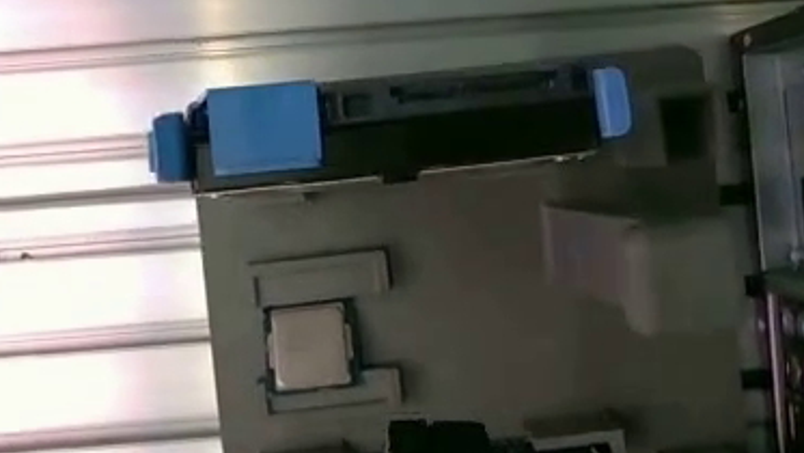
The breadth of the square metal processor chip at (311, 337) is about 3.2 centimeters.
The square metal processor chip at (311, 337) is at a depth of 34.4 centimeters.
